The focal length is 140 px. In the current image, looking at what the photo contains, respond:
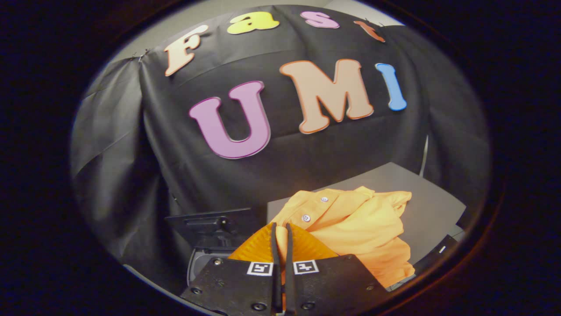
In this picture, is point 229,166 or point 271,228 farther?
point 229,166

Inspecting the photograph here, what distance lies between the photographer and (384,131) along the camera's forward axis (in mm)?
504

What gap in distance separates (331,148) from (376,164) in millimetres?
262

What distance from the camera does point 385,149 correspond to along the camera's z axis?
539mm

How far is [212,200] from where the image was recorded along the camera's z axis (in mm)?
554

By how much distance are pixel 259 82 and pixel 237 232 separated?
54.4 centimetres

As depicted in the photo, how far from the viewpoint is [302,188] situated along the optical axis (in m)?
0.572

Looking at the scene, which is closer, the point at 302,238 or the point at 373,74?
the point at 302,238

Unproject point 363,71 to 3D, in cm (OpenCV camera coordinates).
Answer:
(31.5, -41.9, 38.8)

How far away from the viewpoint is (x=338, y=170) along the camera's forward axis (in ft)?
1.825

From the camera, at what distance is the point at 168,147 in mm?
429

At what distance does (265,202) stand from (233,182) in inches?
6.38

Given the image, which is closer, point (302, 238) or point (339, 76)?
point (302, 238)

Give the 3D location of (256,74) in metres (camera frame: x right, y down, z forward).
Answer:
(-0.091, -0.336, 0.382)

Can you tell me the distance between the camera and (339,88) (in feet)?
1.368

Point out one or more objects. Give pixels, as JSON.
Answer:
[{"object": "orange shirt", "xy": [359, 224]}, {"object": "grey bench", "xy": [434, 206]}, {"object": "black cloth wall", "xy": [131, 175]}, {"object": "washing machine", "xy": [206, 259]}]

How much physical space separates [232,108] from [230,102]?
2.8 centimetres

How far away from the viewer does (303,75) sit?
1.284ft
